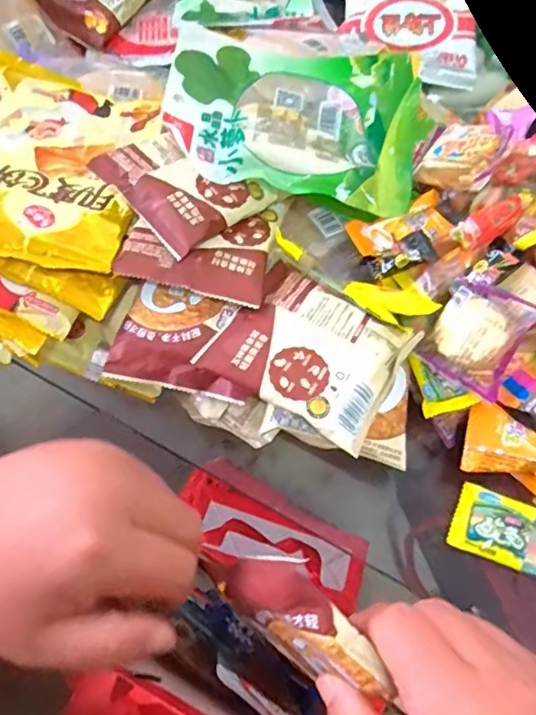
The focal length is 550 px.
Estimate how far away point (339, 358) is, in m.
0.310
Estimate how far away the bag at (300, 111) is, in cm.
36.9
